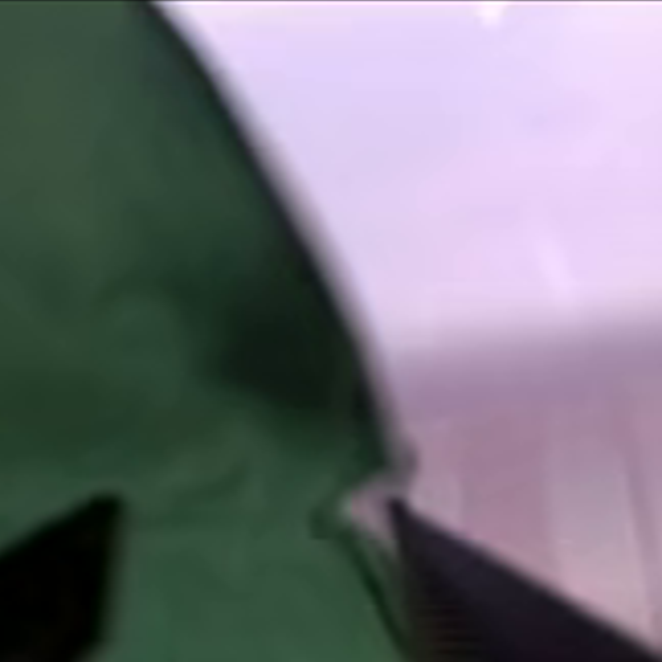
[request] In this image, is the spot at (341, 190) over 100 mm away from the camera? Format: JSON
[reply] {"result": true}
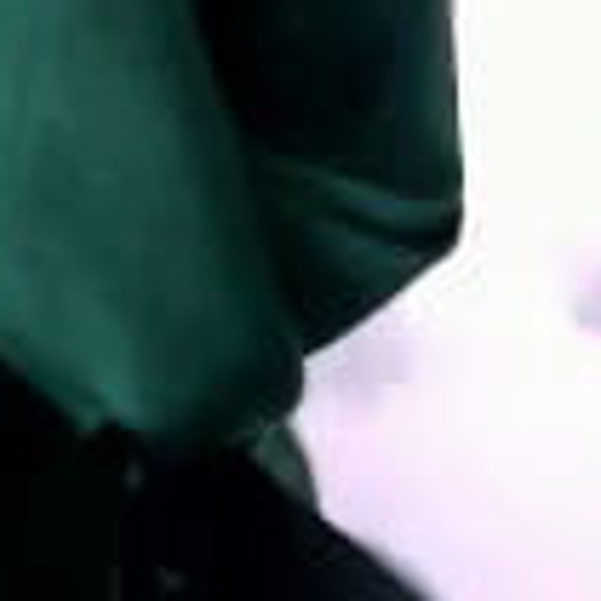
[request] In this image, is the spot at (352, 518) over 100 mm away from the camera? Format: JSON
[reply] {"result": true}
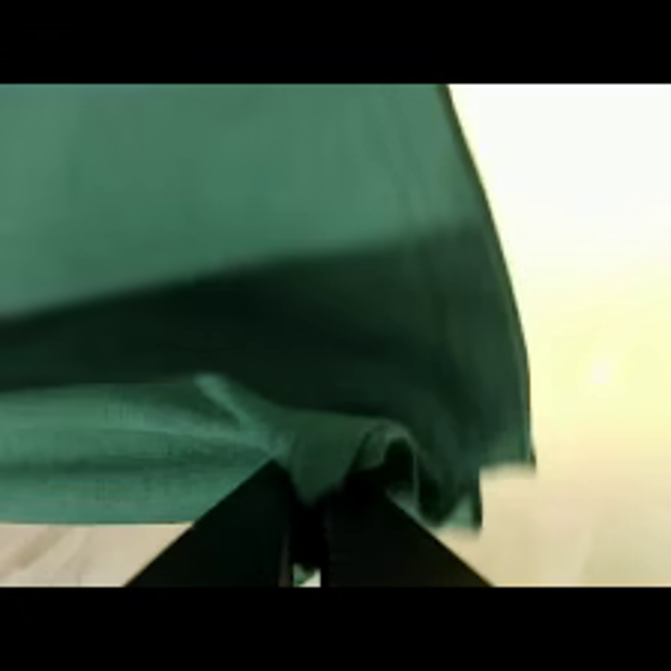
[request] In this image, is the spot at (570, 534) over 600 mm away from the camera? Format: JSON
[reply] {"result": false}
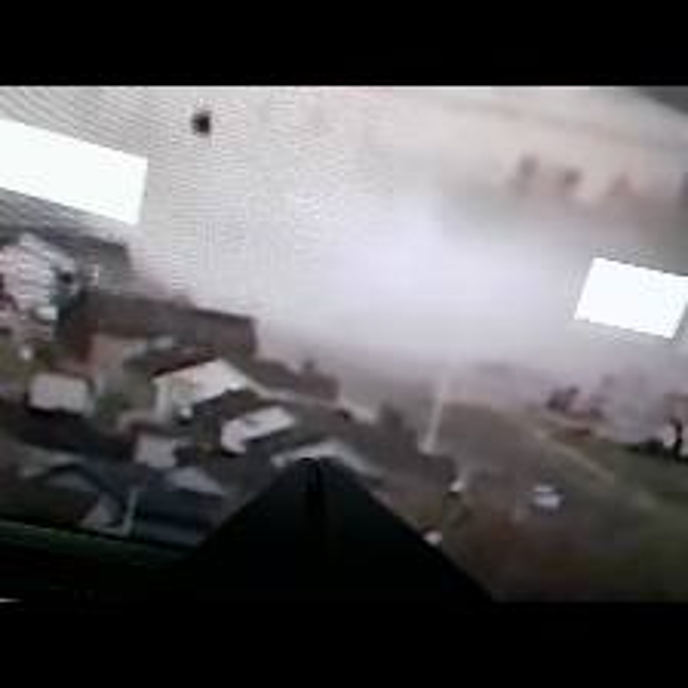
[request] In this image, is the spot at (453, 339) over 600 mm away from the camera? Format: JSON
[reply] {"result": false}
